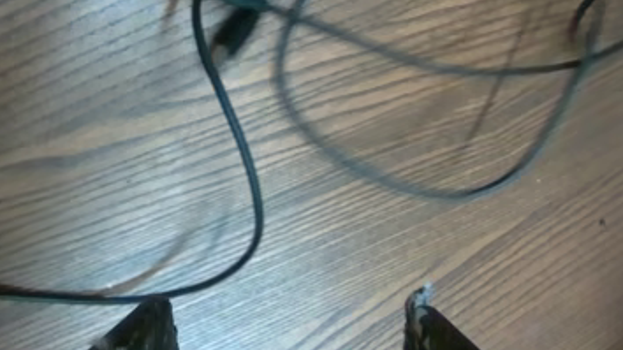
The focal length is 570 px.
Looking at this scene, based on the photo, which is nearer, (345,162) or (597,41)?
(345,162)

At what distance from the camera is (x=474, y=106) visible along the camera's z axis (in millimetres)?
363

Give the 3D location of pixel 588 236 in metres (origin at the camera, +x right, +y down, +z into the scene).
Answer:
(0.208, 0.046, 0.438)

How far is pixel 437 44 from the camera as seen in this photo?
0.340m

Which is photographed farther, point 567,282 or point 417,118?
point 567,282

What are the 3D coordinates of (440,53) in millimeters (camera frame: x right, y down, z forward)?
(78, -74, 342)

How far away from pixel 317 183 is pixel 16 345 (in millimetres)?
179

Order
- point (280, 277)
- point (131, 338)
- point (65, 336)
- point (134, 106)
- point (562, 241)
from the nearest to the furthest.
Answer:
point (131, 338) < point (134, 106) < point (65, 336) < point (280, 277) < point (562, 241)

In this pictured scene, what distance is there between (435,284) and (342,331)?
2.81 inches

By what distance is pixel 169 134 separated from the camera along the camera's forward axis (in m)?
0.293

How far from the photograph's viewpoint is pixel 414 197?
365 millimetres

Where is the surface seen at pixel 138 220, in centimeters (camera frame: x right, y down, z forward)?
(-9.1, 2.4, 30.0)

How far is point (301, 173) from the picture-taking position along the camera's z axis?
1.082 feet

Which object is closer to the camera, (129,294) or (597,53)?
(129,294)

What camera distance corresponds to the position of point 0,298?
0.284m

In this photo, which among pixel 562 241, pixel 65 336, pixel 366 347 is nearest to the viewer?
pixel 65 336

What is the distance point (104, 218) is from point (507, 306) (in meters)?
0.290

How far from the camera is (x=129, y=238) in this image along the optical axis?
301 millimetres

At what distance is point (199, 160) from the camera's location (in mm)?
304

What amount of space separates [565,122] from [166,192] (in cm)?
27.4

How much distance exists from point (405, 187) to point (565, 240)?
15.2 centimetres

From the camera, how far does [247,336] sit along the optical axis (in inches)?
13.66

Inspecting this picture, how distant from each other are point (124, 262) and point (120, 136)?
69mm
